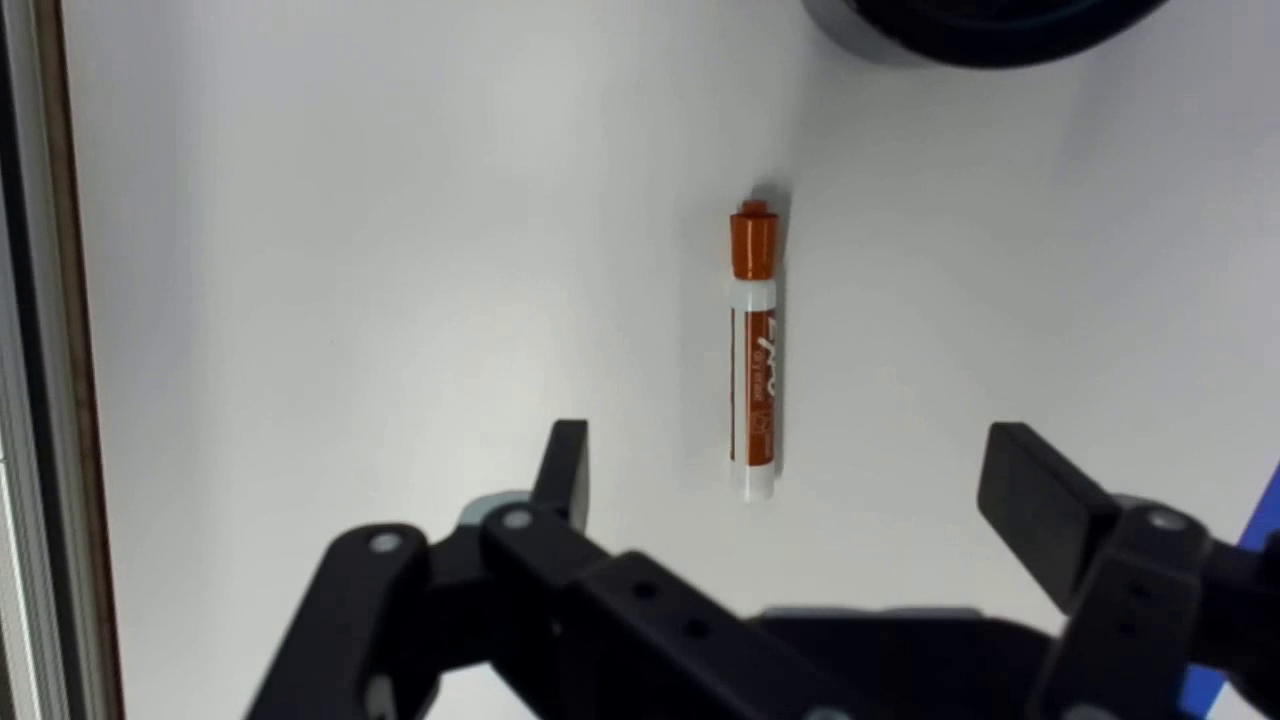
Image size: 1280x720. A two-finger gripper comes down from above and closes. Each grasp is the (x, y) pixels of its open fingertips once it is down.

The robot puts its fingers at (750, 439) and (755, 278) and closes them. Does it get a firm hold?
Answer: No

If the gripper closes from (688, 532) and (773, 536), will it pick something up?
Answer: No

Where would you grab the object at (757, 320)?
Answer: [[706, 363], [800, 362]]

